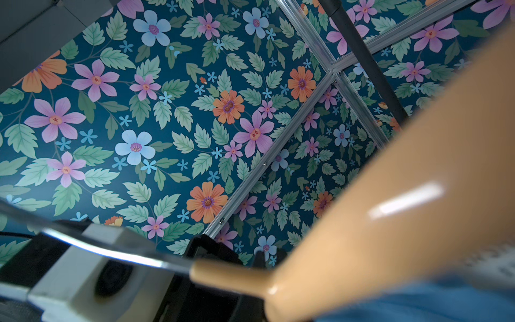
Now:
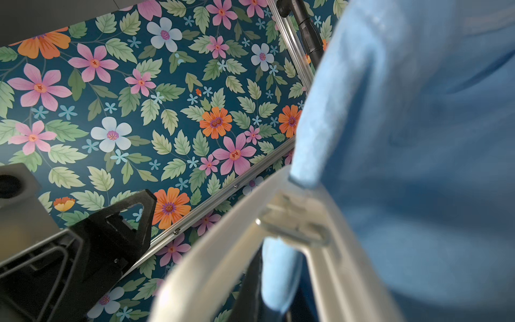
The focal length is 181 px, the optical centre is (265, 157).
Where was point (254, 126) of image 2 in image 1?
[267, 100]
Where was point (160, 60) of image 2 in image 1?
[157, 58]
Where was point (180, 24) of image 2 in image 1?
[165, 13]
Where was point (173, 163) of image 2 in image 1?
[199, 158]
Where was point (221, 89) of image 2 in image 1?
[224, 71]
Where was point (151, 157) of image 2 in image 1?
[177, 158]
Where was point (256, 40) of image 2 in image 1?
[246, 7]
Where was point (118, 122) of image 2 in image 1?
[137, 133]
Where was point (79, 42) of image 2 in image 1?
[75, 62]
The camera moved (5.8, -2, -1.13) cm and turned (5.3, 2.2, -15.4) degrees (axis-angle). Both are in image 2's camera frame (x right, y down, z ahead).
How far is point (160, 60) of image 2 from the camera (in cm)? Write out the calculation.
Match in image 1: (157, 58)
Lens distortion: small, but non-square pixels can throw off triangulation
Depth ≈ 51.1 cm
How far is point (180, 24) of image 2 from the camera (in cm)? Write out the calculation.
Match in image 1: (165, 13)
Lens distortion: small, but non-square pixels can throw off triangulation
Depth ≈ 52.4 cm
